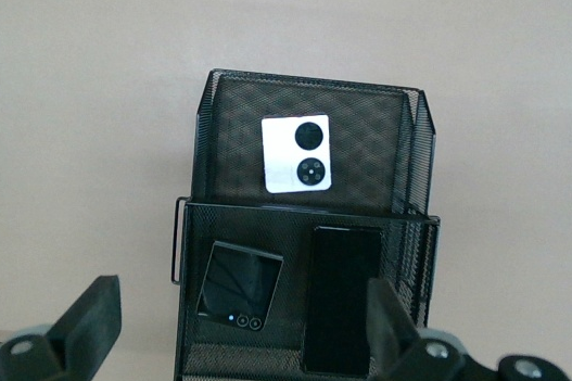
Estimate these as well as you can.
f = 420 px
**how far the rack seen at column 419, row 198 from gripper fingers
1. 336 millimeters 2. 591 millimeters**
1

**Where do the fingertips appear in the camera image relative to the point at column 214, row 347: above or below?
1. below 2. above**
2

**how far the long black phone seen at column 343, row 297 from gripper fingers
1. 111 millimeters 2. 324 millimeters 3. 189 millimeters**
2

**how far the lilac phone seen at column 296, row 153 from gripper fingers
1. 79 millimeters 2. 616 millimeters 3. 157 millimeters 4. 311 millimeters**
4

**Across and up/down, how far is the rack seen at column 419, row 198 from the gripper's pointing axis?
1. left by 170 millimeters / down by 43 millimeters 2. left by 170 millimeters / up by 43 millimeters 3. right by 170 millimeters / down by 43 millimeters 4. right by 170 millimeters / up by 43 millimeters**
3

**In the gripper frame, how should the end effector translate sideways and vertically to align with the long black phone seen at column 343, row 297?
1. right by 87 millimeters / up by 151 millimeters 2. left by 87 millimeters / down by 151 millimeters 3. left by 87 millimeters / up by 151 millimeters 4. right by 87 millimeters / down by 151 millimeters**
4

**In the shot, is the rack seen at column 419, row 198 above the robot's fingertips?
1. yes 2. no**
1

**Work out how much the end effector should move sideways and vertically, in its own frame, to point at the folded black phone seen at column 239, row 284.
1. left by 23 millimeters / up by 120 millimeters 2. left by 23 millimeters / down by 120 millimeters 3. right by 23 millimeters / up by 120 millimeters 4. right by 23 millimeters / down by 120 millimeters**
2

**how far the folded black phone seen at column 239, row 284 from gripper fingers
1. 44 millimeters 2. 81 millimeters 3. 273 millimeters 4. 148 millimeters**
3

